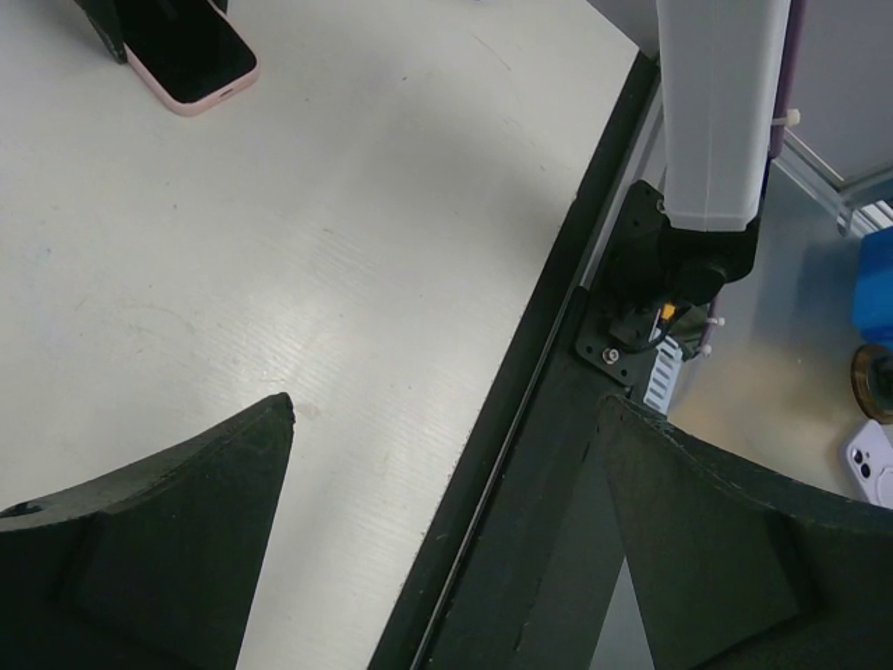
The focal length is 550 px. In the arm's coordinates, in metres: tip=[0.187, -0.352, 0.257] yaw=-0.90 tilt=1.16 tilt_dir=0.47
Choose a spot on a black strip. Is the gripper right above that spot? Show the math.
Black strip: pixel (416, 603)
Going straight down, the gripper lands at: (298, 444)
Error right in the image ≈ 0.087 m
Error up in the image ≈ -0.107 m
Image right, in the arm's axes = (cos(yaw), sin(yaw)) = (cos(-0.90), sin(-0.90)) = (0.622, -0.783)
Image up, in the arm's axes = (-sin(yaw), cos(yaw)) = (0.783, 0.622)
Move = error right × image right + error up × image up = 0.087 × (0.622, -0.783) + (-0.107) × (0.783, 0.622) = (-0.030, -0.135) m
Goal = tip + move = (0.187, -0.352) + (-0.030, -0.135) = (0.157, -0.487) m
Length of the move = √((-0.030)² + (-0.135)²) = 0.138 m
Lined up (within 0.02 m)? 0.138 ≥ 0.02, so no
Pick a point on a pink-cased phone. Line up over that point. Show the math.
Pink-cased phone: pixel (182, 108)
Going straight down, the gripper lands at: (298, 444)
Error right in the image ≈ -0.093 m
Error up in the image ≈ 0.222 m
Image right, in the arm's axes = (cos(yaw), sin(yaw)) = (cos(-0.90), sin(-0.90)) = (0.622, -0.783)
Image up, in the arm's axes = (-sin(yaw), cos(yaw)) = (0.783, 0.622)
Move = error right × image right + error up × image up = -0.093 × (0.622, -0.783) + 0.222 × (0.783, 0.622) = (0.116, 0.211) m
Goal = tip + move = (0.187, -0.352) + (0.116, 0.211) = (0.303, -0.141) m
Length of the move = √(0.116² + 0.211²) = 0.241 m
Lined up before the move (within 0.02 m)? 0.241 ≥ 0.02, so no
